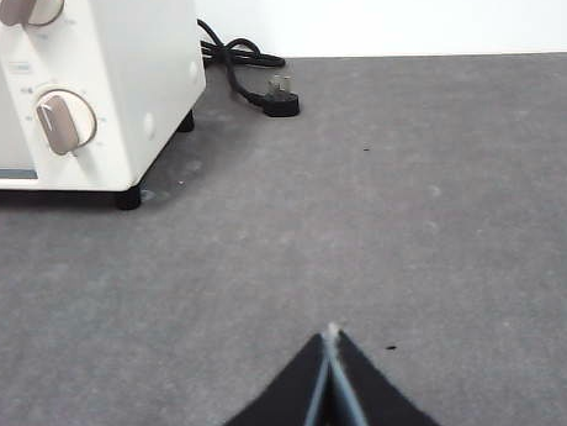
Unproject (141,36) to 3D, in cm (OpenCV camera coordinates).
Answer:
(-9.6, -11.9, 39.5)

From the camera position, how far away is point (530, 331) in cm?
28.7

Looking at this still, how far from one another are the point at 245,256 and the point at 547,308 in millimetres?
186

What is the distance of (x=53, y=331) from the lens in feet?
1.020

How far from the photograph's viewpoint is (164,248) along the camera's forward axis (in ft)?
1.224

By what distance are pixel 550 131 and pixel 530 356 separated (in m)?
0.304

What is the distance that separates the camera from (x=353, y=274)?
0.339m

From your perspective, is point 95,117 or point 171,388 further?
point 95,117

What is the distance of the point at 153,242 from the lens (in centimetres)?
38.0

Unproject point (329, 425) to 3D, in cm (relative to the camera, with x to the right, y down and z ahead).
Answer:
(1.0, 4.5, 11.4)

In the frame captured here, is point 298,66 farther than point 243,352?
Yes

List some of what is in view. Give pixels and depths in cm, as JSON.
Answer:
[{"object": "oven", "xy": [78, 61], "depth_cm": 34.0}]

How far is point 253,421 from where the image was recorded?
8.6cm

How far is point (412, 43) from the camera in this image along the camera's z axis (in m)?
0.725

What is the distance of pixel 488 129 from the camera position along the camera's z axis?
518 millimetres

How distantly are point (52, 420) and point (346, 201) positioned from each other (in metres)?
0.241

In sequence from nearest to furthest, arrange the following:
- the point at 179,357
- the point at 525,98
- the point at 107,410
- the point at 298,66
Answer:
the point at 107,410
the point at 179,357
the point at 525,98
the point at 298,66
